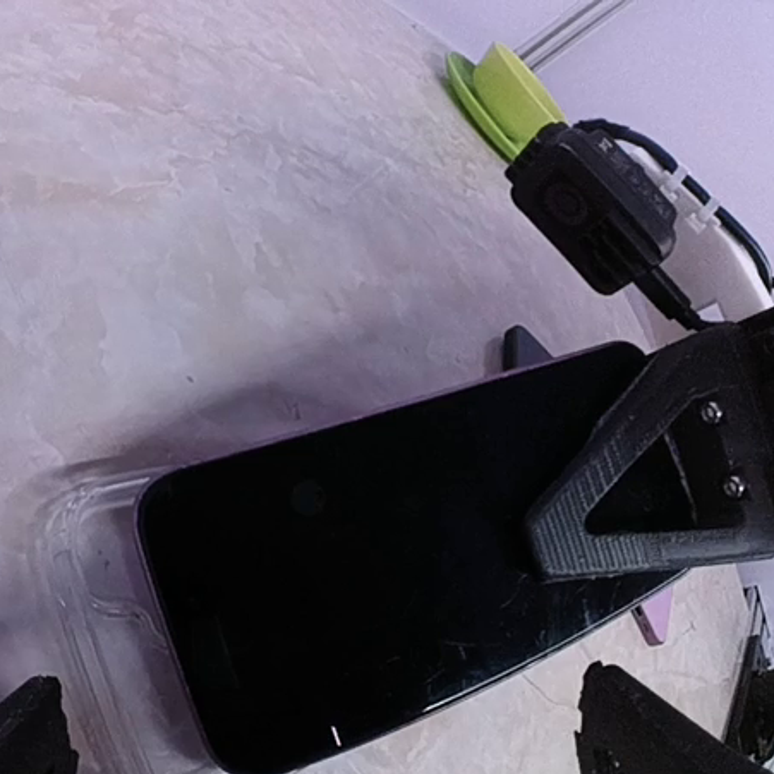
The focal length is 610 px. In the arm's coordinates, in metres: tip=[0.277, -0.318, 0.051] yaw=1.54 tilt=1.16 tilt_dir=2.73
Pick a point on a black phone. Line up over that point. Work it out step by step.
Black phone: at (345, 584)
Going straight down, the gripper lands at: (238, 719)
Gap right in the picture ≈ 0.014 m
Gap up in the picture ≈ 0.028 m
Picture right, in the arm's axes = (cos(yaw), sin(yaw)) = (cos(1.54), sin(1.54)) = (0.031, 1.000)
Picture up, in the arm's axes = (-sin(yaw), cos(yaw)) = (-1.000, 0.031)
Move = gap right × picture right + gap up × picture up = 0.014 × (0.031, 1.000) + 0.028 × (-1.000, 0.031) = (-0.028, 0.015) m
Goal = tip + move = (0.277, -0.318) + (-0.028, 0.015) = (0.249, -0.303) m
Distance to move = √((-0.028)² + 0.015²) = 0.032 m
Lined up to begin with (within 0.02 m)? 0.032 ≥ 0.02, so no
